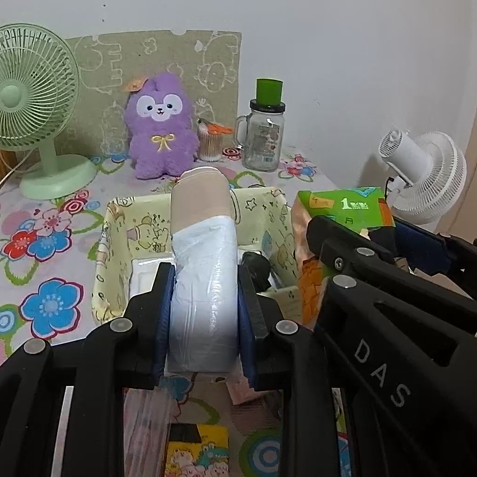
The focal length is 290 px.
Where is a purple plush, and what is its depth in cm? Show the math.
Position in the image: (160, 129)
Endpoints: (129, 131), (192, 120)
Size in the image = sqrt((192 - 129)^2 + (131 - 120)^2) = 64 px
Physical size: about 12.7 cm
Depth = focal length * physical size / size in the image = 290 * 12.7 / 64 = 57.5 cm
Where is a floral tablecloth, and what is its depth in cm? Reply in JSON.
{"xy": [21, 291], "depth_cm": 29.9}
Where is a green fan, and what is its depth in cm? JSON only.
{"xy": [21, 106], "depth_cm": 35.5}
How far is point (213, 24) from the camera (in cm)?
54.3
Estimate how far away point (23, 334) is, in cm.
24.9
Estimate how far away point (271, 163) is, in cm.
57.5
